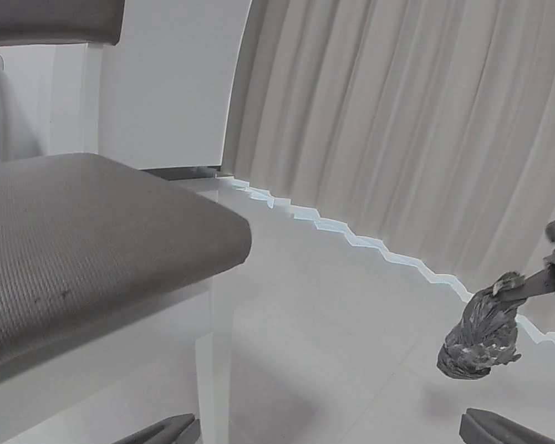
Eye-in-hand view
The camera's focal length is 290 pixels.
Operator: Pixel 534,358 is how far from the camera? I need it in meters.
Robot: 0.721 meters
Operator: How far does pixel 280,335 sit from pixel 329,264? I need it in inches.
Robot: 20.3 inches
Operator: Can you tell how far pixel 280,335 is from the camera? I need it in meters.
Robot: 0.727 meters
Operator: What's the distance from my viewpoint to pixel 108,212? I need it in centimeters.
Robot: 18.8 centimeters
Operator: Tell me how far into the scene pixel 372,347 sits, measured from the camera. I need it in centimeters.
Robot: 72.2 centimeters
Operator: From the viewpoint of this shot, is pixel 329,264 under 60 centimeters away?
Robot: No
